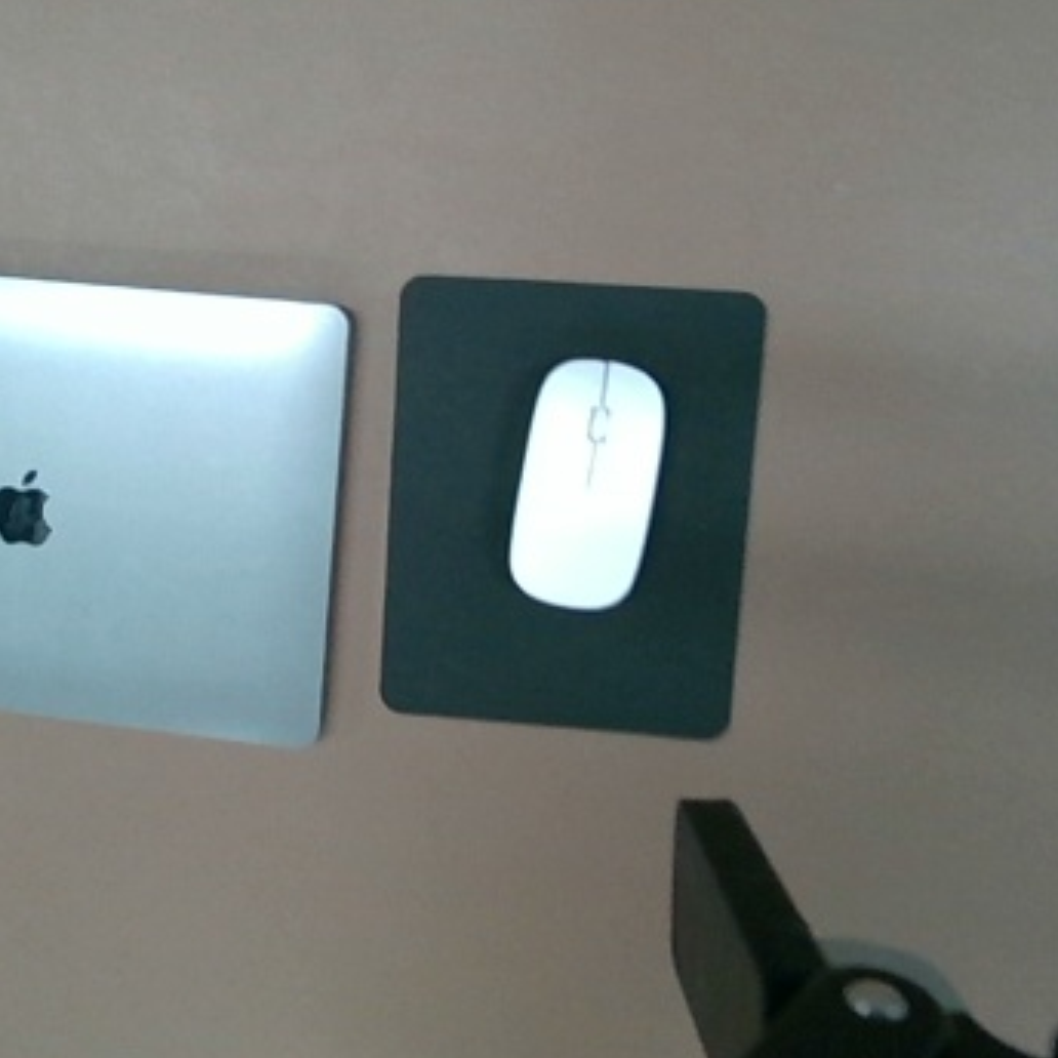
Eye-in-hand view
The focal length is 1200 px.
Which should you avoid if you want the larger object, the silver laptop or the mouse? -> the mouse
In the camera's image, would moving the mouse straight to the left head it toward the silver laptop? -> yes
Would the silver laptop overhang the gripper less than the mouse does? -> no
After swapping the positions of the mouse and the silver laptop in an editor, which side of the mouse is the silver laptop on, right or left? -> right
